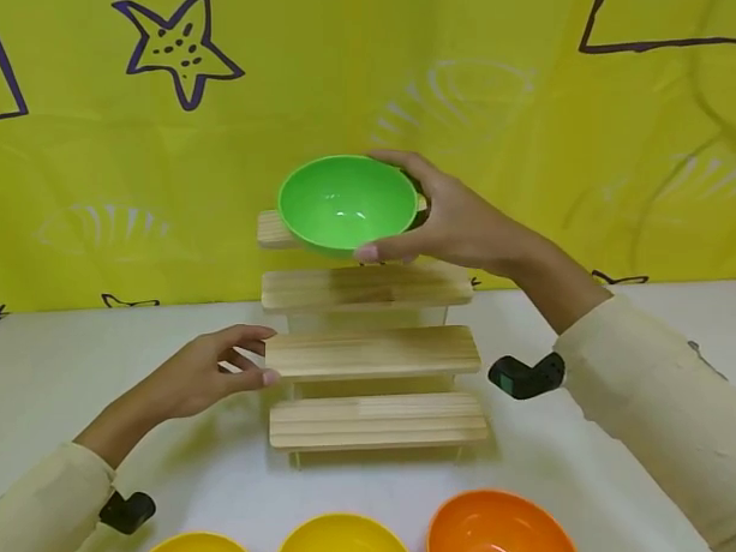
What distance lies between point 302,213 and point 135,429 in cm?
24.5

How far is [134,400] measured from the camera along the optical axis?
0.44m

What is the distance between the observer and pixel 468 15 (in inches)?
18.67

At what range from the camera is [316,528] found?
0.45m

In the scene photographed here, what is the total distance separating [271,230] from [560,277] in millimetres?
264

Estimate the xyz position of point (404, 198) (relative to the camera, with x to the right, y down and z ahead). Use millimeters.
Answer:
(29, -73, 493)

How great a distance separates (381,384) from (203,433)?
8.28 inches

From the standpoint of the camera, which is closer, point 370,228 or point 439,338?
point 370,228

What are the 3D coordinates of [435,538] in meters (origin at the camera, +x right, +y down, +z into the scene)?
(0.054, 0.239, 0.479)

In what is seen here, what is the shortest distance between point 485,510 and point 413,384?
20.0 cm

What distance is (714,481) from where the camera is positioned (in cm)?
35.7

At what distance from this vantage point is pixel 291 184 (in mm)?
482

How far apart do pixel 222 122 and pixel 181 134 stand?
41 millimetres

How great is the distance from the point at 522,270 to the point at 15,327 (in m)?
0.62

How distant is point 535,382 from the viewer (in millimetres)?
433

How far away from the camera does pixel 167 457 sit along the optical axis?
1.830 ft

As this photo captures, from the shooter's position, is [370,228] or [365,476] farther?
[365,476]

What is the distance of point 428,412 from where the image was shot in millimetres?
541

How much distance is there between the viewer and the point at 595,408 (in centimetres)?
41.5

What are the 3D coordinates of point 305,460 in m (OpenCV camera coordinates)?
(-0.062, 0.202, 0.557)
